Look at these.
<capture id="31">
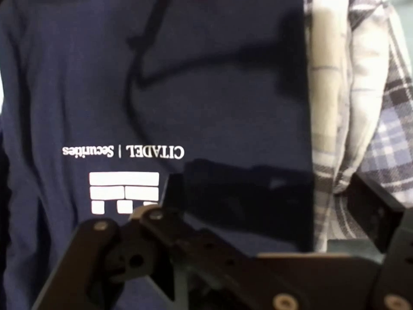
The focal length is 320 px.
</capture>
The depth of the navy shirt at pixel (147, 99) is 198 millimeters.
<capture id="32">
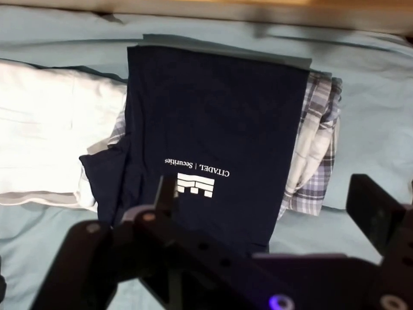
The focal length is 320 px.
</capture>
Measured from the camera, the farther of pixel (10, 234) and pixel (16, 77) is pixel (10, 234).
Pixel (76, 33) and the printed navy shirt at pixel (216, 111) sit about 208 millimeters from each other.
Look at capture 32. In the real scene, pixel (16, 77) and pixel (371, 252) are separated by 548 millimeters, point to point.
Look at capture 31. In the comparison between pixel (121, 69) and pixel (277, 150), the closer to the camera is pixel (277, 150).
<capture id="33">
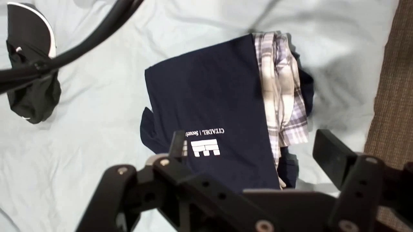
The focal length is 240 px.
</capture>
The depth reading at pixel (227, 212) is 77 millimeters.
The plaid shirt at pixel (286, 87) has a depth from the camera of 358 millimeters.
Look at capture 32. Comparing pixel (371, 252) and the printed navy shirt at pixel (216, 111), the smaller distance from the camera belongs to the printed navy shirt at pixel (216, 111).
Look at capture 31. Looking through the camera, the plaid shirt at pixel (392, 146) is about 177 millimeters away.
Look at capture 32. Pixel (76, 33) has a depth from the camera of 402 millimeters.
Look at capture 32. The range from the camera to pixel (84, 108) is 415 millimeters.
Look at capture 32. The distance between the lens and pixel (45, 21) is 402 millimeters.
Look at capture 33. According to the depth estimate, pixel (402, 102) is 858 millimeters from the camera.
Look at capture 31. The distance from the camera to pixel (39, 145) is 215 millimeters.
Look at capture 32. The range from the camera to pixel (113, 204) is 424 millimeters.
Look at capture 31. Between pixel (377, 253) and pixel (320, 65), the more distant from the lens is pixel (377, 253).
